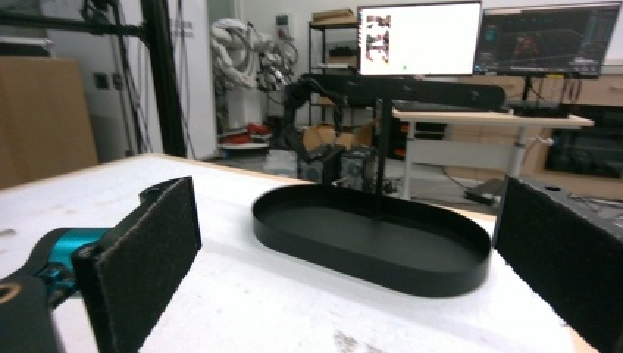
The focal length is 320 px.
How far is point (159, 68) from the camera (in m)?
1.318
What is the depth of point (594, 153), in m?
2.101
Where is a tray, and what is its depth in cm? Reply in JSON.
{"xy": [398, 243], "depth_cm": 39.2}
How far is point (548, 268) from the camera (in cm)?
7.5
